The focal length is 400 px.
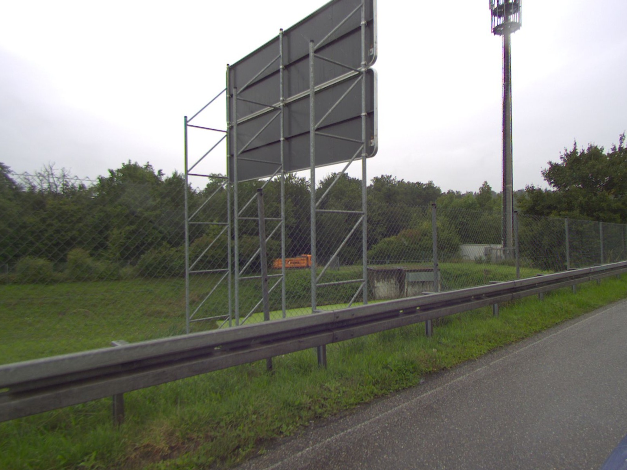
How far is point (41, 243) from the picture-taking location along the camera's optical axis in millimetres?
50528

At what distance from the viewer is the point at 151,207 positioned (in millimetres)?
55736

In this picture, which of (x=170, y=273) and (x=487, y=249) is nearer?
(x=170, y=273)

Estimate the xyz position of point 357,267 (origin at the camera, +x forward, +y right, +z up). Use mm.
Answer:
(51569, 5593, -4038)

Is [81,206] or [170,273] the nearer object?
[170,273]

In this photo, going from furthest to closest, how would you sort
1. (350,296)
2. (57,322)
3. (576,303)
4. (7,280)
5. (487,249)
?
(487,249) → (350,296) → (7,280) → (57,322) → (576,303)

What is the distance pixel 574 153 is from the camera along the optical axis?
79.5 feet

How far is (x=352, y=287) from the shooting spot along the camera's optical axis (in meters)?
46.8

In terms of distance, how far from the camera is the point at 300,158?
285 inches

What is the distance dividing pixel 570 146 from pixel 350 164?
24.3m

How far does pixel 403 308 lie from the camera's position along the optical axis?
136ft

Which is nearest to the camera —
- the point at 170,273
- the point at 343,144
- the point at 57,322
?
the point at 343,144

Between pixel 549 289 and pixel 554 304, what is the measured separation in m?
0.39

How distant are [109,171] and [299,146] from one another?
5558 centimetres

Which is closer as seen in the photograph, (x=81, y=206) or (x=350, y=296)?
(x=350, y=296)

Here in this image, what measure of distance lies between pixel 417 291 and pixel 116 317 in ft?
103

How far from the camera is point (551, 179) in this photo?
83.1ft

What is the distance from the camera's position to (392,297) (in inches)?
1878

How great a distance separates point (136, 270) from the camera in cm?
3990

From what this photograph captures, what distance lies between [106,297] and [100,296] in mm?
522

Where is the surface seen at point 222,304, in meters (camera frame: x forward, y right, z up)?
(39.16, -8.82, -6.42)

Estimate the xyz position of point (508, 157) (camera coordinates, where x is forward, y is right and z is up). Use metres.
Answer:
(64.51, 31.48, 11.94)

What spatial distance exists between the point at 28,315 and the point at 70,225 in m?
24.3
